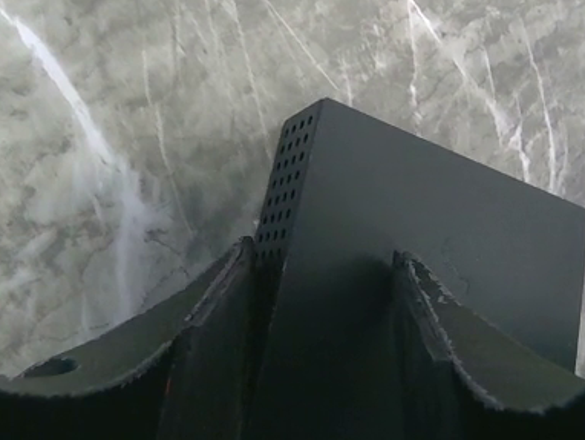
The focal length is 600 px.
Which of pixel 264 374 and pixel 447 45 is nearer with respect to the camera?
pixel 264 374

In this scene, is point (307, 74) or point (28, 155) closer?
point (28, 155)

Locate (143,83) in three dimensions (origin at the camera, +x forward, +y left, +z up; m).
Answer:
(0.157, 0.038, 0.035)

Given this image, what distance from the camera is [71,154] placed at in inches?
5.85

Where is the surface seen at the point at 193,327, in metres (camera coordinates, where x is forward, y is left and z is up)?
(0.095, 0.015, -0.016)

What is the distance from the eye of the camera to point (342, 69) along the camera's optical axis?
0.181 metres

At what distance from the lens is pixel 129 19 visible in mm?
157

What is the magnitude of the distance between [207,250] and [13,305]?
46 mm

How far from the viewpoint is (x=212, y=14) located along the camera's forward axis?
0.167m

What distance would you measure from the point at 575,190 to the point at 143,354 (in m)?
0.186

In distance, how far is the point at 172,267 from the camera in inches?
6.10

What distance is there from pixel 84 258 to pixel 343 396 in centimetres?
6.9

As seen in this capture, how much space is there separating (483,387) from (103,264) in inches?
4.16

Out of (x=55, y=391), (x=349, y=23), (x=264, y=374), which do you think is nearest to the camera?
(x=55, y=391)

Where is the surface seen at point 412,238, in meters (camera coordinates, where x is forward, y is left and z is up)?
(0.153, -0.031, -0.005)

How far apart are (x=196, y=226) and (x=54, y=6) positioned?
6.4 centimetres

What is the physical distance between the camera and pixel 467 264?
0.524ft

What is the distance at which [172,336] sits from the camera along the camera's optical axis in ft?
0.298

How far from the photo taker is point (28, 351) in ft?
0.462

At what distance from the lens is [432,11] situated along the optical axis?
19.9 centimetres

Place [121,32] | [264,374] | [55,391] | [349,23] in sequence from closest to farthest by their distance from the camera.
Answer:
[55,391] < [264,374] < [121,32] < [349,23]

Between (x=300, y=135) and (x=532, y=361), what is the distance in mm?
89

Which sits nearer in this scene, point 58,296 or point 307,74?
point 58,296
